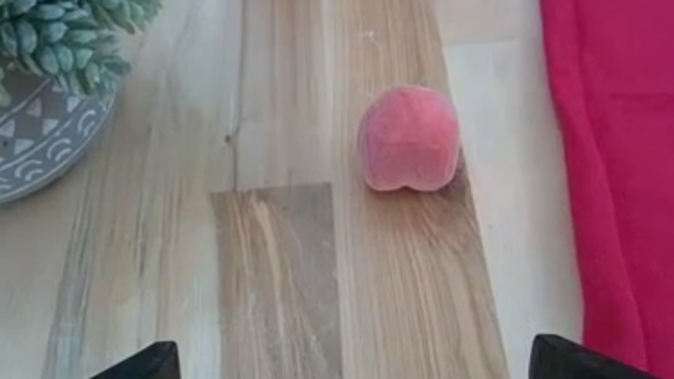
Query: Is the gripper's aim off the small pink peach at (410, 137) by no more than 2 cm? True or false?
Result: False.
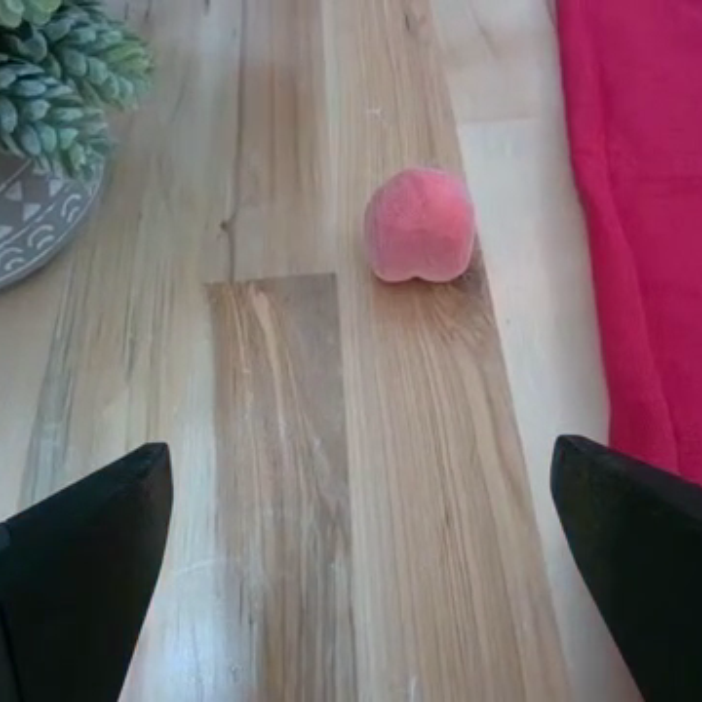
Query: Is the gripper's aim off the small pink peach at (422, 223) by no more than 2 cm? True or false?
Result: False.
